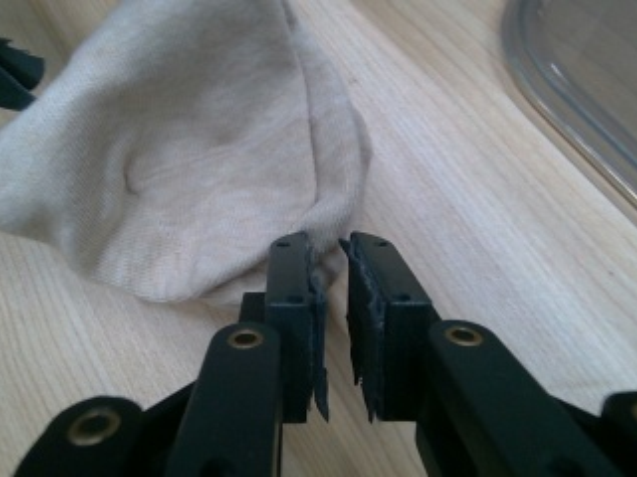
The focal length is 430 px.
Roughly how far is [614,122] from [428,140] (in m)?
0.056

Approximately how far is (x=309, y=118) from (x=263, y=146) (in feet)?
0.043

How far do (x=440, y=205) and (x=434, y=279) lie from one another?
2.2 cm

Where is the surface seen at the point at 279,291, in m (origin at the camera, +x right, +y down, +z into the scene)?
(-0.006, 0.009, 0.071)

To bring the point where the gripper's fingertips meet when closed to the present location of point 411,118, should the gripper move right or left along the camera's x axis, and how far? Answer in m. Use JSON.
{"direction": "right", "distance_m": 0.028}

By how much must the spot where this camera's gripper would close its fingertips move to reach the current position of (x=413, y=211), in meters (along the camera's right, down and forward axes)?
(0.026, -0.014, 0.016)

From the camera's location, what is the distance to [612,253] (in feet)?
0.415

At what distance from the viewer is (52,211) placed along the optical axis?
0.093 metres

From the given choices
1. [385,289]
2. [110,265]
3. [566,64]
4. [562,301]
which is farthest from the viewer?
[566,64]

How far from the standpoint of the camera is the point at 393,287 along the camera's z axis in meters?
0.070

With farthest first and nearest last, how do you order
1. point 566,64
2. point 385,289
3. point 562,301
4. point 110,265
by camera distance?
point 566,64, point 562,301, point 110,265, point 385,289

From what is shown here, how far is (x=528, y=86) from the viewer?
0.140 m

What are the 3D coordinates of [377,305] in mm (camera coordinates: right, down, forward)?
(9, 11, 70)

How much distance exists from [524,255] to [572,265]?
13 mm

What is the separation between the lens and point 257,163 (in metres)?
0.106

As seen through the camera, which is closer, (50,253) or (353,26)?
(50,253)

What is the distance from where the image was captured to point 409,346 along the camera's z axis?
0.067 m

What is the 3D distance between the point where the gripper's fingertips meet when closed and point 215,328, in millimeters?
34

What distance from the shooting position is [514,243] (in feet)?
0.416

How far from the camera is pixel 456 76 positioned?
0.143m

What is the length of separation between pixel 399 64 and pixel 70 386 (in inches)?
5.46

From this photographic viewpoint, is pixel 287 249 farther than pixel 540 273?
No

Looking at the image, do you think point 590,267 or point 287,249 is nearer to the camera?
point 287,249

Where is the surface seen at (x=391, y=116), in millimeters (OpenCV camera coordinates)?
(23, -39, 138)

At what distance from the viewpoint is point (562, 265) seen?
0.410 ft

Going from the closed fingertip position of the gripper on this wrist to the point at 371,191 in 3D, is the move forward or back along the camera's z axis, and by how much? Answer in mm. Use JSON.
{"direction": "forward", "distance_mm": 18}

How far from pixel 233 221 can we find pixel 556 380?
0.093m
